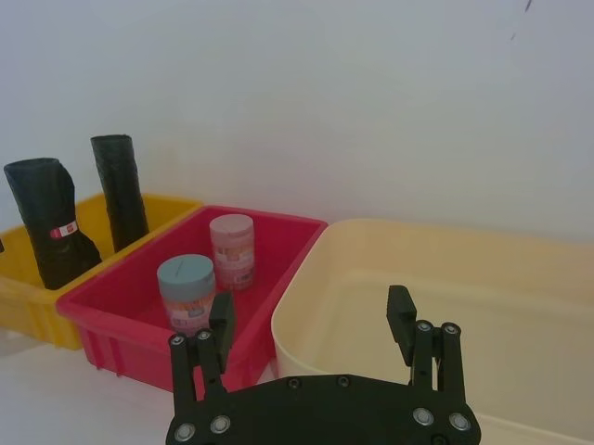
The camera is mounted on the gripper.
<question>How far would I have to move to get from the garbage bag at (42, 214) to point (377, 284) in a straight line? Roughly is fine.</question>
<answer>It comes to 36 cm.</answer>
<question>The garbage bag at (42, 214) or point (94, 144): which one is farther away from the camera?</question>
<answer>Point (94, 144).</answer>
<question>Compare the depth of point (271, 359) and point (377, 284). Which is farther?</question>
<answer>That would be point (377, 284).</answer>
